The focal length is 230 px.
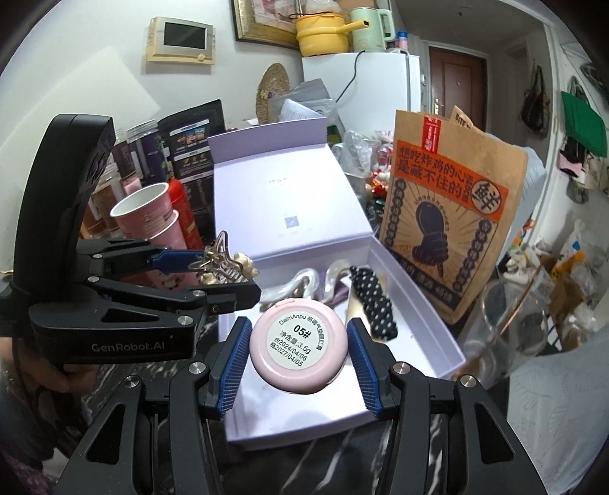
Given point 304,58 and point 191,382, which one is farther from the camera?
point 304,58

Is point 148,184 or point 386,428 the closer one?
point 386,428

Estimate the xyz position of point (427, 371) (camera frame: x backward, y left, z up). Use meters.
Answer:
(-0.212, -0.142, -0.124)

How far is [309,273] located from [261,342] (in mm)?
181

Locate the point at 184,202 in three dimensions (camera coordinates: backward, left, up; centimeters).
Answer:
(-36.0, 19.9, 9.9)

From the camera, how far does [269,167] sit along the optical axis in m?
0.384

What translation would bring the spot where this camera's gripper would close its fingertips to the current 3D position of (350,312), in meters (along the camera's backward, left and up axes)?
(-0.121, -0.055, -0.022)

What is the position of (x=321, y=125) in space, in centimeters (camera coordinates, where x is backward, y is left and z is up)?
(-39.0, -4.1, 25.4)

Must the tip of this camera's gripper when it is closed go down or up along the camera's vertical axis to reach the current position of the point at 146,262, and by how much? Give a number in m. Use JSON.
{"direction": "up", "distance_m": 0.034}

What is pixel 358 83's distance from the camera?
29.00 inches

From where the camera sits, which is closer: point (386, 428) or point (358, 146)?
point (386, 428)

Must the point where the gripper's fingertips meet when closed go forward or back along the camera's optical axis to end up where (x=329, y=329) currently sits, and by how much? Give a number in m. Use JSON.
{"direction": "back", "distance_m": 0.024}

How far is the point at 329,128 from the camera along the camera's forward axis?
1.830 feet

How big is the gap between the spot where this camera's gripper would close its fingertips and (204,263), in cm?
8.5

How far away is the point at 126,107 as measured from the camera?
316 millimetres

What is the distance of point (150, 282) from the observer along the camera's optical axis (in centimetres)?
34.5

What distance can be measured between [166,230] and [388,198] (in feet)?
0.917

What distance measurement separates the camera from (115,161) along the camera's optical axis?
0.312 metres

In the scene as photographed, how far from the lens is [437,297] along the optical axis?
261 millimetres

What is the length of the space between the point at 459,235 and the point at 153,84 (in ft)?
2.315

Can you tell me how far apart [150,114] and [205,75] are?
10.61 inches

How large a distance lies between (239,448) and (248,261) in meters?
0.189

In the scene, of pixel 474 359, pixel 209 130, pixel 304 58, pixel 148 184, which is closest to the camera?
pixel 474 359

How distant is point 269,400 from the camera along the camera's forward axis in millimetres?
213

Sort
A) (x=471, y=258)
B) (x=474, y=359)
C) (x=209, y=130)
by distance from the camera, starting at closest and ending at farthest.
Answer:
(x=474, y=359)
(x=471, y=258)
(x=209, y=130)

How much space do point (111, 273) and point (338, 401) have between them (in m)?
0.234

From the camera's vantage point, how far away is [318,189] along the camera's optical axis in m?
0.360
